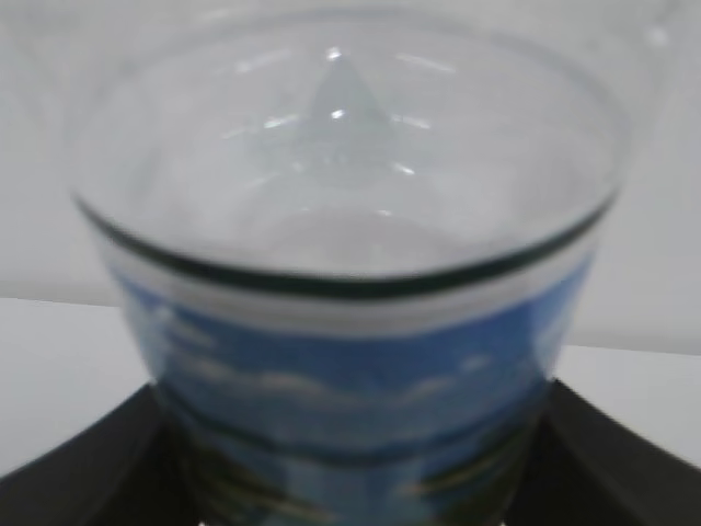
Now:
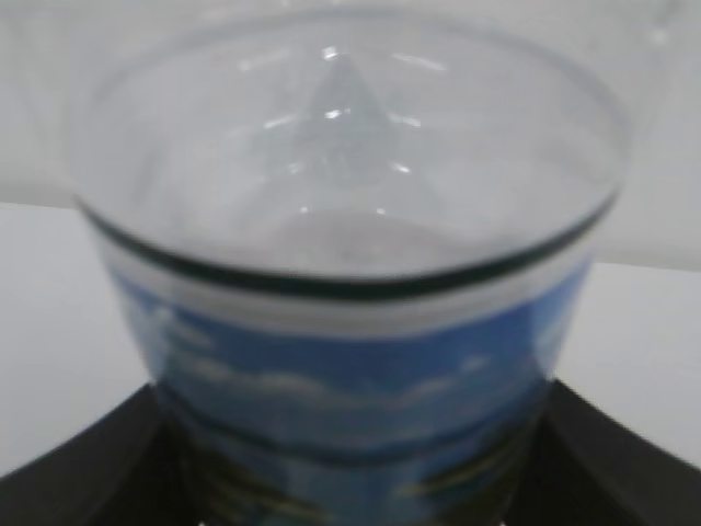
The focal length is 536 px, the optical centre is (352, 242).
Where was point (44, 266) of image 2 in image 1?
[100, 364]
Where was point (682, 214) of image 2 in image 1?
[617, 303]
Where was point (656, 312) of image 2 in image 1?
[590, 391]
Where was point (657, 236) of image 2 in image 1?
[598, 320]
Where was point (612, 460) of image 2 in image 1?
on the gripper
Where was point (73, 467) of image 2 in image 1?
on the gripper
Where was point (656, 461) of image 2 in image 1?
on the gripper
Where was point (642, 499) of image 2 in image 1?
on the gripper
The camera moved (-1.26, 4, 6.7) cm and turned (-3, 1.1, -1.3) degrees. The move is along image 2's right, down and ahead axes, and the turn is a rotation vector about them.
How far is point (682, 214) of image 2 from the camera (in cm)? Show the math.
Match in image 1: (617, 303)
Lens distortion: small
With the camera's turn undone = (617, 303) rotated by (3, -1.1, 1.3) degrees = (602, 280)
Disparity in x = 602 - 682 = -80 px
Pixels from centre = 602 - 352 = 250 px
Depth = (focal length * move right - pixels from centre * move ahead) / disparity = (536 * (-1.26) - 250 * 6.7) / (-80) = (-675.36 - 1675) / (-80) = -2350.36 / (-80) = 29.4 cm
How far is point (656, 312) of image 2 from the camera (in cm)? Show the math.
Match in image 1: (590, 391)
Lens distortion: small
With the camera's turn undone = (590, 391) rotated by (3, -1.1, 1.3) degrees = (572, 365)
Disparity in x = 572 - 656 = -84 px
Pixels from centre = 572 - 352 = 220 px
Depth = (focal length * move right - pixels from centre * move ahead) / disparity = (536 * (-1.26) - 220 * 6.7) / (-84) = (-675.36 - 1474) / (-84) = -2149.36 / (-84) = 25.6 cm
